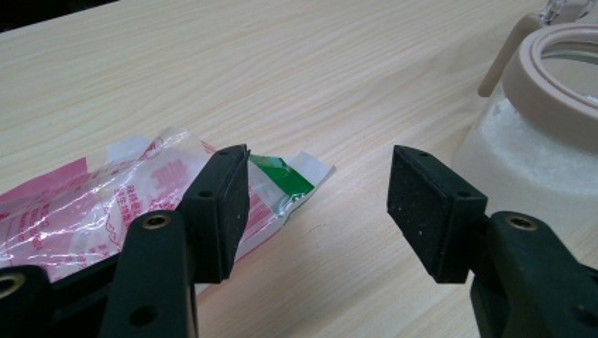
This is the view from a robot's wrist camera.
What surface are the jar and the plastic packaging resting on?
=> A light wood-grain tabletop
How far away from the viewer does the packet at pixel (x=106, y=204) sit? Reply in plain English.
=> It's 16.5 cm away.
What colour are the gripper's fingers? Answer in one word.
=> Black
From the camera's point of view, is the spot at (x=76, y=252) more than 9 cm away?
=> Yes
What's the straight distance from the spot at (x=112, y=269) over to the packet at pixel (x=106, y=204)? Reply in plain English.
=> Estimated: 11.3 cm.
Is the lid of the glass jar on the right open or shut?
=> The jar's lid is open.
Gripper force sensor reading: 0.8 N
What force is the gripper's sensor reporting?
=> The gripper's force sensor is reporting 0.8 N.
